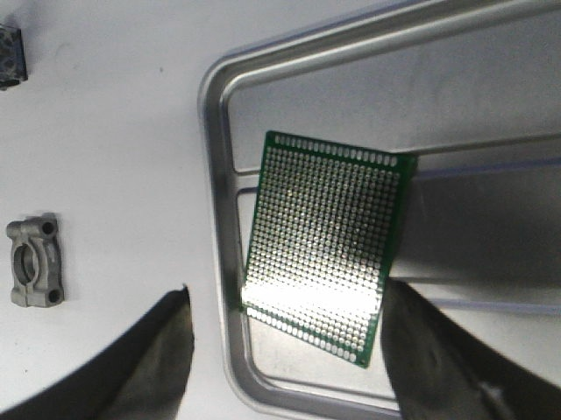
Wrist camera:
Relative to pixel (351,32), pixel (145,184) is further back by 2.7 inches.
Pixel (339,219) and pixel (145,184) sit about 4.3 inches from each other.
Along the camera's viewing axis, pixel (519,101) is 5.1 inches out.
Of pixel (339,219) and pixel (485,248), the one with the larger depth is pixel (339,219).
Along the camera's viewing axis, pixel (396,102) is 5.8 inches out.
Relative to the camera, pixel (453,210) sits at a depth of 5.6 inches.
